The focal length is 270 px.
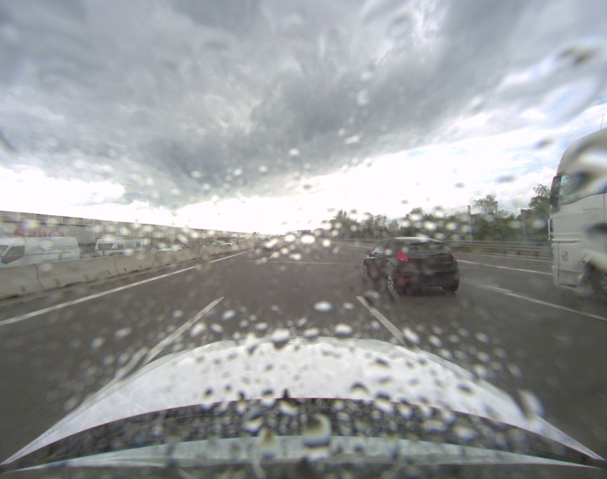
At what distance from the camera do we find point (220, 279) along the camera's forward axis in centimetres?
1007

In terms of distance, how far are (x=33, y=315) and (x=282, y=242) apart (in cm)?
7245

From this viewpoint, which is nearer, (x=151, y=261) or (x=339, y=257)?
(x=151, y=261)

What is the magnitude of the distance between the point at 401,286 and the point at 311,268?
22.3ft

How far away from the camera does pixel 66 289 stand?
315 inches

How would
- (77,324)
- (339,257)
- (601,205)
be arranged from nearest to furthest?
(77,324) < (601,205) < (339,257)

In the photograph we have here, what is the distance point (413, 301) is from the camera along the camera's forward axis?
5667 millimetres

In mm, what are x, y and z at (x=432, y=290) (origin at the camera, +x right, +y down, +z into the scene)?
(2537, 989, 5421)

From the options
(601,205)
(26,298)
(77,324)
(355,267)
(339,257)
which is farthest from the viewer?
(339,257)

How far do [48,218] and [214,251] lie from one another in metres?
29.2

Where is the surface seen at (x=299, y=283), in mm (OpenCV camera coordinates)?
(-162, 1417, 8738)

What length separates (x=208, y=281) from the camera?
31.2 feet

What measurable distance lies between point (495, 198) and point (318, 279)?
60916 millimetres

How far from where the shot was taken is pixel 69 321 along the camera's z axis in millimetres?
4967

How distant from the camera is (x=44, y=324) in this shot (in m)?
4.84

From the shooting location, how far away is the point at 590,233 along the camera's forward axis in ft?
19.5

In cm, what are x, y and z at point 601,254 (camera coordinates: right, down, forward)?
(610, 30, 577)

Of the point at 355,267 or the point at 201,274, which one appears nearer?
the point at 201,274

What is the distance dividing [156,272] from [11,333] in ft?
27.4

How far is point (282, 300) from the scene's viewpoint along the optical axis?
6386 mm

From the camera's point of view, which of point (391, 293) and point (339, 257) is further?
point (339, 257)

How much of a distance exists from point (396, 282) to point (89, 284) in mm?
9857

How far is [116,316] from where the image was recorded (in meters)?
5.30
